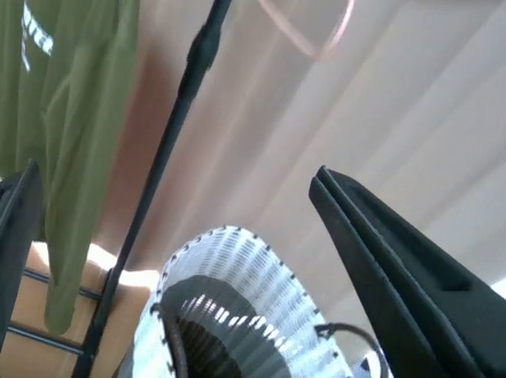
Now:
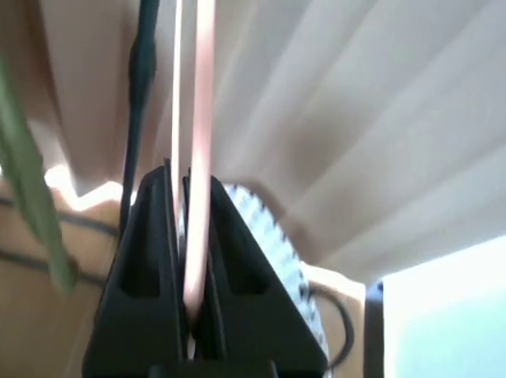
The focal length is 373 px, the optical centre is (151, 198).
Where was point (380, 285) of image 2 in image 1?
[360, 367]
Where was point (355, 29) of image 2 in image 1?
[360, 72]
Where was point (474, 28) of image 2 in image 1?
[450, 78]
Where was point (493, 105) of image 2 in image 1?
[464, 153]
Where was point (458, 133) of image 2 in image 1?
[436, 181]
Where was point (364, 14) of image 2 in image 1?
[368, 59]
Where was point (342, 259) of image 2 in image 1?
hidden
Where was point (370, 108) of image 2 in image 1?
[366, 151]
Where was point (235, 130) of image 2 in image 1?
[242, 171]
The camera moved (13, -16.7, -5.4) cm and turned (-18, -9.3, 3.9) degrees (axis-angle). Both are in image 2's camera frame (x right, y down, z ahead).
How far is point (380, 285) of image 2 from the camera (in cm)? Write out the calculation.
Same point in image 1: (360, 367)
Lens distortion: small
Without the rotation = (360, 367) rotated by (18, 9.3, -3.9) degrees = (433, 234)
Disparity in x = 433 - 380 = 53 px
Pixels from centre = 433 - 151 = 282 px
Depth = (focal length * move right - pixels from centre * move ahead) / disparity = (373 * 13 - 282 * (-5.4)) / 53 = (4849 - (-1522.8)) / 53 = 6371.8 / 53 = 120.2 cm
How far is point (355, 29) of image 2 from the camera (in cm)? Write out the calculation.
Same point in image 1: (360, 72)
Lens distortion: small
Without the rotation = (360, 72) rotated by (18, 9.3, -3.9) degrees = (488, -132)
Disparity in y = -132 - 29 = -161 px
Pixels from centre = -132 - 198 = -330 px
Depth = (focal length * move down - pixels from centre * move ahead) / disparity = (373 * (-16.7) - (-330) * (-5.4)) / (-161) = (-6229.1 - 1782) / (-161) = -8011.1 / (-161) = 49.8 cm
